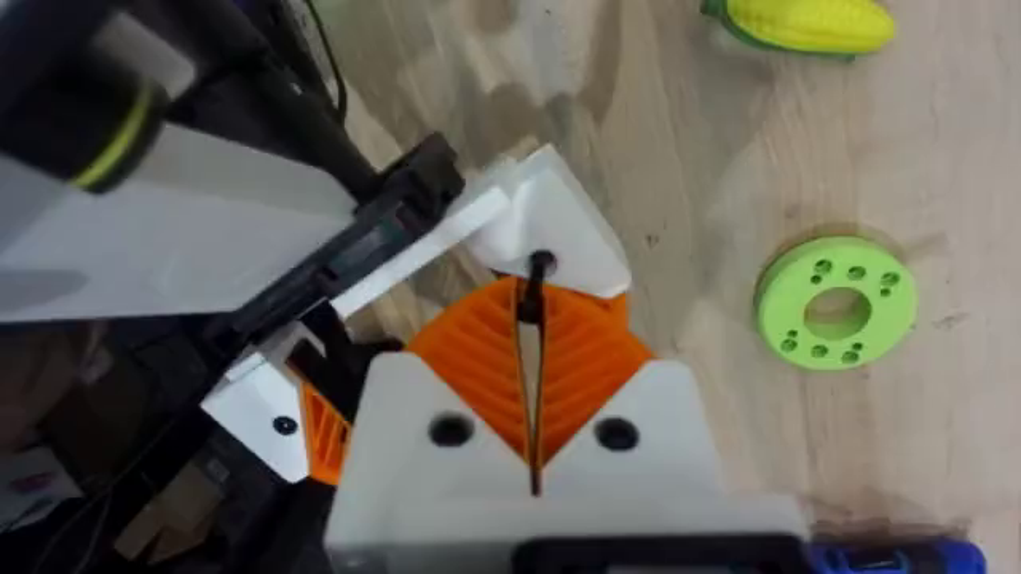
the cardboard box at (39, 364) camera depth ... 976 mm
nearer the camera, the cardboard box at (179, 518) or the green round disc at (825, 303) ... The green round disc
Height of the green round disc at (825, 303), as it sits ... 22 mm
